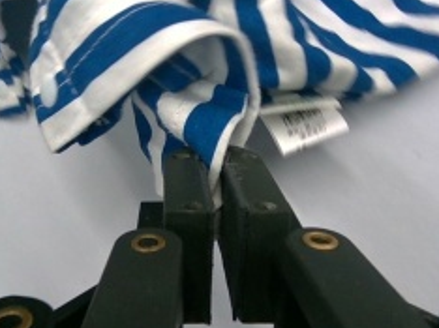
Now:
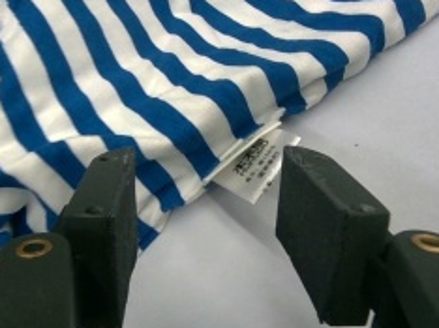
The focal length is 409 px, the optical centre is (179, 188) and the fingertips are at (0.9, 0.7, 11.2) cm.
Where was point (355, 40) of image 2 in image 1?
[425, 59]
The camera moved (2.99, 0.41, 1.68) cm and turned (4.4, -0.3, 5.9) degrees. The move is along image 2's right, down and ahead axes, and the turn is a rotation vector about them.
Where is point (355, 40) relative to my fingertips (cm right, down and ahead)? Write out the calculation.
In image 1: (425, 59)
Lens distortion: small
Corrected for the turn = (425, 59) rotated by (-4.4, 0.3, -5.9) degrees = (409, 68)
Shift in x = 409 − 355 = 54 px
Pixels from centre = 409 − 179 = 230 px
Depth = (focal length × move right − pixels from centre × move ahead) / shift = (409 × 2.99 − 230 × 1.68) / 54 = (1222.91 − 386.4) / 54 = 836.51 / 54 = 15.5 cm
Right of the camera = (x − centre x) × depth / focal length = (355 − 179) × 15.5 / 409 = 6.7 cm
Down from the camera = (y − centre y) × depth / focal length = (40 − 188) × 15.5 / 409 = -5.6 cm
Offset = (right, down, depth) − fingertips = (6.7, -5.6, 15.5) − (0.9, 0.7, 11.2) = (5.8, -6.3, 4.3) cm
Between the fingers? no
